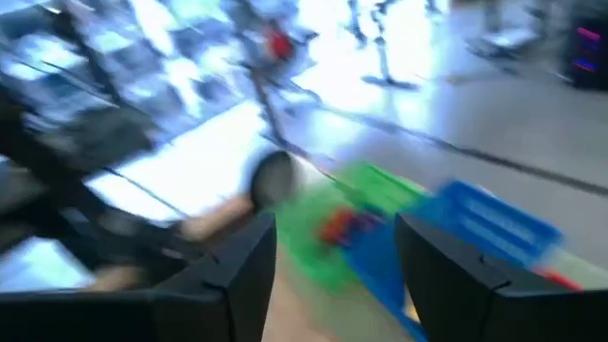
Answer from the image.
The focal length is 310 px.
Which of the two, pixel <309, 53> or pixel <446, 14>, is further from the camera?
pixel <446, 14>
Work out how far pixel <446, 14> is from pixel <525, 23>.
1.39 m
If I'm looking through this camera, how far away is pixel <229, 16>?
2.69 m
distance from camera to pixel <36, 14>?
2.23 m
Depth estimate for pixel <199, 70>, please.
2.94 m
